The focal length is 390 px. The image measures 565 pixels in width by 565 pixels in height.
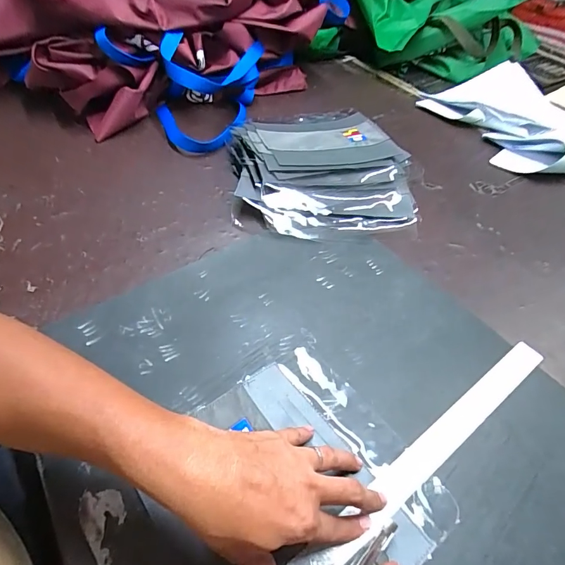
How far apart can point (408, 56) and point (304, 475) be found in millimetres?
1061

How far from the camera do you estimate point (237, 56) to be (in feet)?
2.619

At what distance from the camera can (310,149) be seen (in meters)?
0.656

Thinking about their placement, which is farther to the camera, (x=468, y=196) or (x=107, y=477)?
(x=468, y=196)

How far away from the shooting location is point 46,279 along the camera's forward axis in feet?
1.655

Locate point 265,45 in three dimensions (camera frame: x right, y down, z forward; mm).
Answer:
(-34, -485, 802)

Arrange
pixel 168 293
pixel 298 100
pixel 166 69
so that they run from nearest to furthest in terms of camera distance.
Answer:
pixel 168 293 → pixel 166 69 → pixel 298 100

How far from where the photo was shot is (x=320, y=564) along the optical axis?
314 mm

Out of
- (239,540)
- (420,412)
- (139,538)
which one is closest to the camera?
(239,540)

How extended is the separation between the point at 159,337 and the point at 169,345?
0.019 meters

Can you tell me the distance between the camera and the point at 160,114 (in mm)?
814

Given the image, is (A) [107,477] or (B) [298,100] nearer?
(A) [107,477]

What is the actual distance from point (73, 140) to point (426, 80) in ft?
2.861

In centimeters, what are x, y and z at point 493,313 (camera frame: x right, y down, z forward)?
(27.3, 4.0, 50.7)

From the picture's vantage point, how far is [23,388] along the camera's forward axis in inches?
10.62

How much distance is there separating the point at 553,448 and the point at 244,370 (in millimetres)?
322

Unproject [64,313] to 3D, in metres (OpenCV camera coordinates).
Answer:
(-0.263, 0.038, 0.472)

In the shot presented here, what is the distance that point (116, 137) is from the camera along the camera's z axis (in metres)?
0.766

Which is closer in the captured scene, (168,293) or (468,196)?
(168,293)

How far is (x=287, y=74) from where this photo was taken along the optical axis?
0.899 m

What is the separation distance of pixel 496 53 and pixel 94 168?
3.502 ft

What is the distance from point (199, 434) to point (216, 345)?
17.7 cm

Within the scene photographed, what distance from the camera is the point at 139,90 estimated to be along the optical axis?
0.732 m
